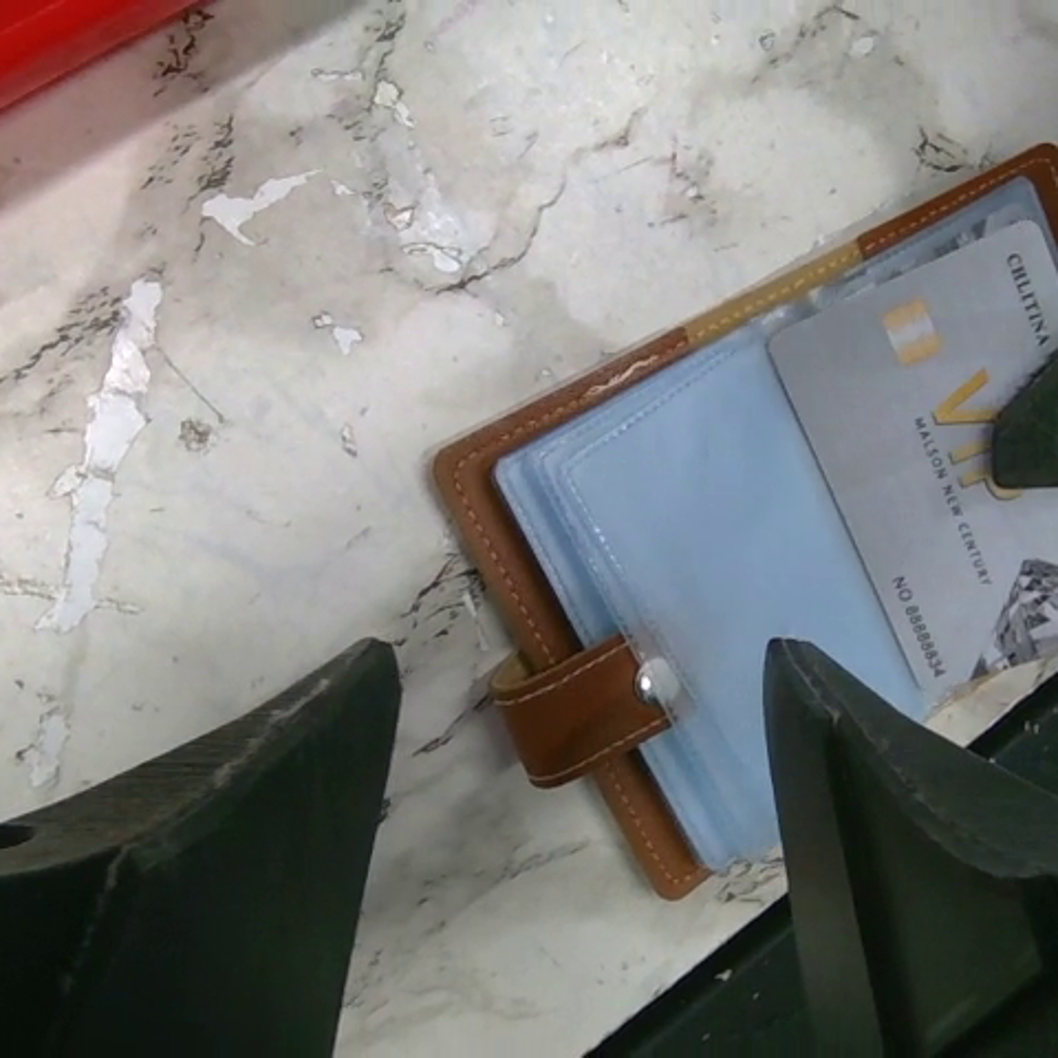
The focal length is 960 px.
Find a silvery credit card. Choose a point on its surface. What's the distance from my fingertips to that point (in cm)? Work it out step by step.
Where the fingertips would meet: pixel (584, 661), depth: about 14.9 cm
Silvery credit card: pixel (1015, 574), depth: about 19.6 cm
Forward = object depth - fingertip depth = 19.6 - 14.9 = 4.7 cm
Right of the fingertips: about 8.6 cm
Down from the fingertips: about -1.2 cm
Distance = sqrt(forward^2 + right^2 + down^2) = sqrt(4.7^2 + 8.6^2 + (-1.2)^2) = 9.9 cm
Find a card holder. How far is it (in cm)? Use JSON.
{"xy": [578, 717], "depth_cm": 17.4}
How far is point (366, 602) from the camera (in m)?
0.175
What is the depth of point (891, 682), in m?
0.203
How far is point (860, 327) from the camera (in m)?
0.189
